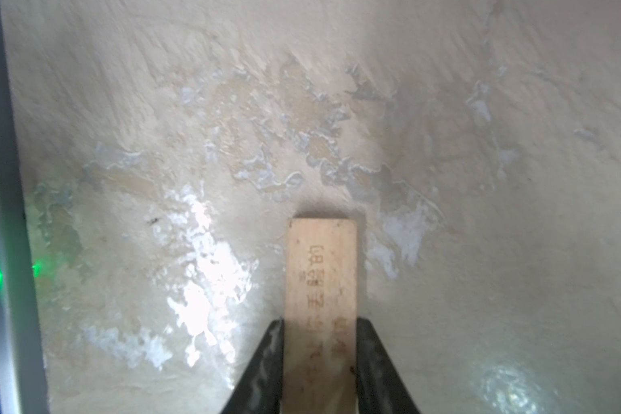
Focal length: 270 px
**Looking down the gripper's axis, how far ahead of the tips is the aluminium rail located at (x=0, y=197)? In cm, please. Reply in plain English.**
Looking down the gripper's axis, the fingertips are behind the aluminium rail located at (x=0, y=197) by 3.4cm.

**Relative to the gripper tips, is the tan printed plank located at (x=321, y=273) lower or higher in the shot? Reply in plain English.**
The tan printed plank located at (x=321, y=273) is higher in the shot.

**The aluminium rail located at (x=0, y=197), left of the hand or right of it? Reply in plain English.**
To line up with the aluminium rail located at (x=0, y=197), the gripper must shift left.

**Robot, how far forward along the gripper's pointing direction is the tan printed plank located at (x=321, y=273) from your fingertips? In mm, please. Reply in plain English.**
Looking down the gripper's axis, the fingertips are behind the tan printed plank located at (x=321, y=273) by 8mm.

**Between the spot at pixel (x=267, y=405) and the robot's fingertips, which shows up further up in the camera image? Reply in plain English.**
The robot's fingertips are further up in the camera image.

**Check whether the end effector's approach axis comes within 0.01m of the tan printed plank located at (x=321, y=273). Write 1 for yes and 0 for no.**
0

